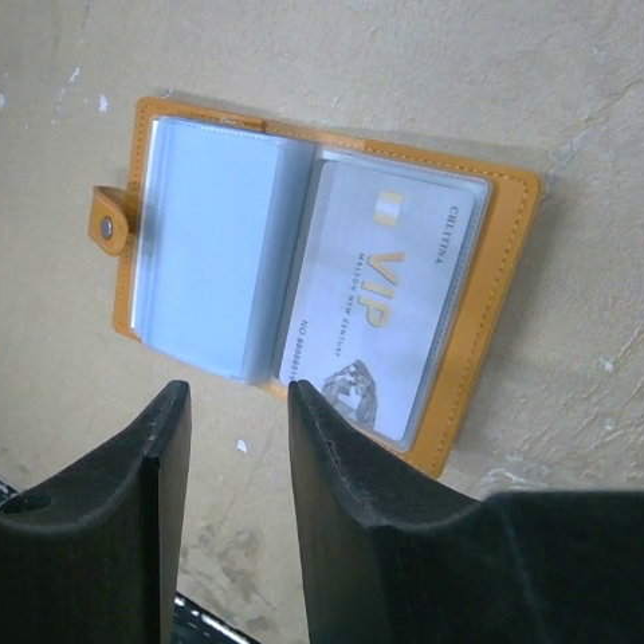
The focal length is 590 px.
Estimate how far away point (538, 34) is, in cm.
16.8
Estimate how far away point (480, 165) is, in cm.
17.1
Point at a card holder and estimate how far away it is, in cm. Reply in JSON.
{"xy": [314, 247], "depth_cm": 20.8}
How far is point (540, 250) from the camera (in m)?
0.18
